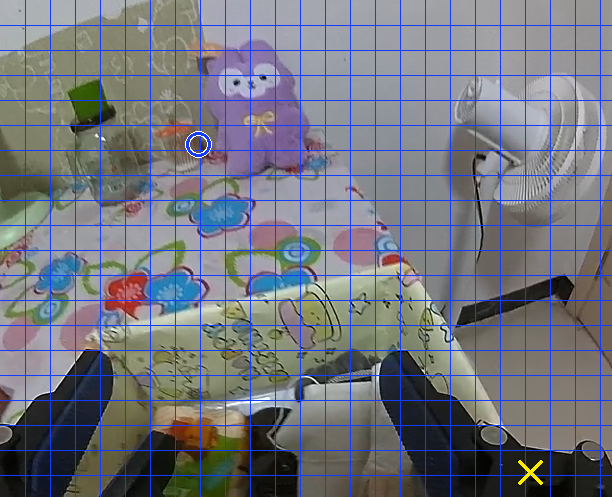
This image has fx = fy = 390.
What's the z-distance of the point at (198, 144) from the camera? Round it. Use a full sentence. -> The camera is separated from the point at (198, 144) by 0.58m.
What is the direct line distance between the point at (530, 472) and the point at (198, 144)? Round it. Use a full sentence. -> The vector from the point at (530, 472) to the point at (198, 144) has a length of 0.61m.
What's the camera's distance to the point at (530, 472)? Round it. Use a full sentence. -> From where the picture was taken, the point at (530, 472) is about 0.06m away.
